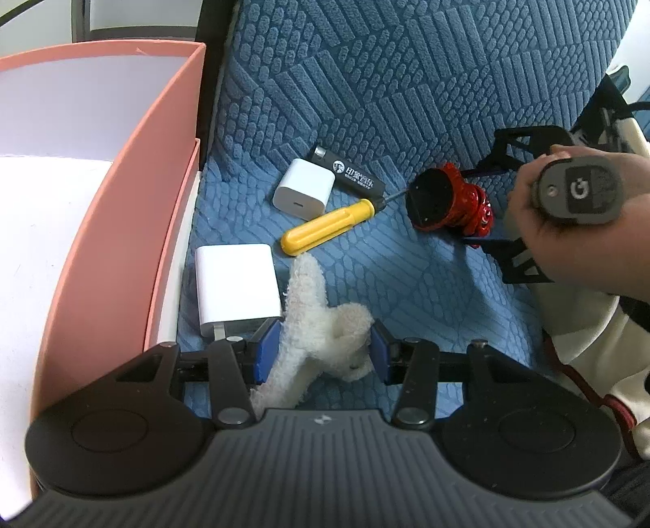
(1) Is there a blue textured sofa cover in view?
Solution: yes
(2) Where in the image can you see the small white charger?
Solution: 305,189
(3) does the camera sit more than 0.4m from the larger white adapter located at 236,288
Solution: no
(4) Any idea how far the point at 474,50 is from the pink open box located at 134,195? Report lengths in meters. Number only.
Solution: 0.276
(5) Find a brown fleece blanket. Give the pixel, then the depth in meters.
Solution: not in frame
